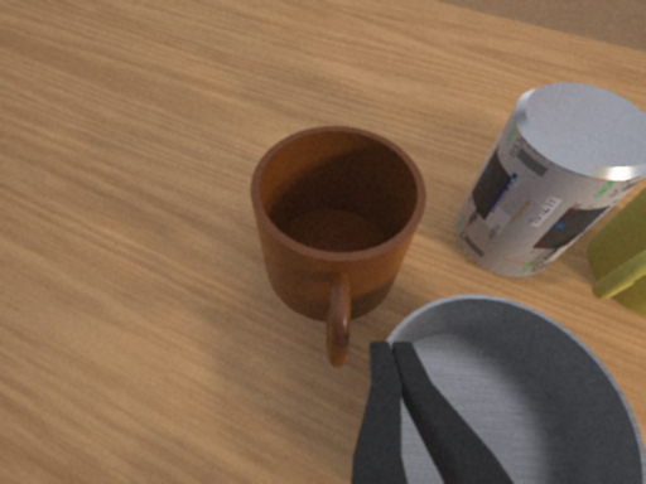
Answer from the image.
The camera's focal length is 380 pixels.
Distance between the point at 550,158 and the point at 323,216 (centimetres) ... 15
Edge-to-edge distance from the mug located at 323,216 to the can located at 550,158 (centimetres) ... 5
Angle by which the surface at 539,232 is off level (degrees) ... 90
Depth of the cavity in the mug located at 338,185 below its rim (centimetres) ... 8
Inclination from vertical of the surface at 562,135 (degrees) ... 90
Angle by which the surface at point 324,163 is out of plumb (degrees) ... 0
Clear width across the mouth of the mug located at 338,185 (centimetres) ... 9
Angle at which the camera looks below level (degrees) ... 57
